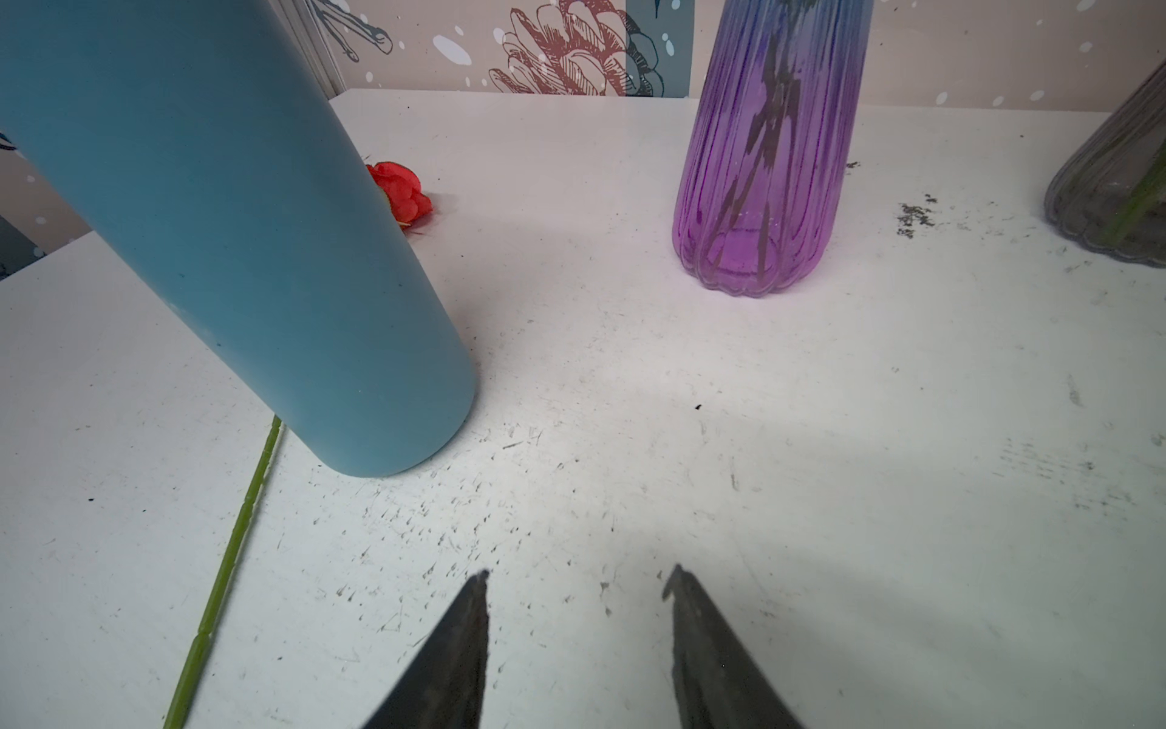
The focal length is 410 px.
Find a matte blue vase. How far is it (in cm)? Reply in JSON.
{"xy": [164, 107], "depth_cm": 10.8}
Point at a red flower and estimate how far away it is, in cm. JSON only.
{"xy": [395, 178], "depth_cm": 37.0}
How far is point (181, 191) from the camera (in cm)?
11.9
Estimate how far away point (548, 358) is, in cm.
27.4
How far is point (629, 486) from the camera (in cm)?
21.3
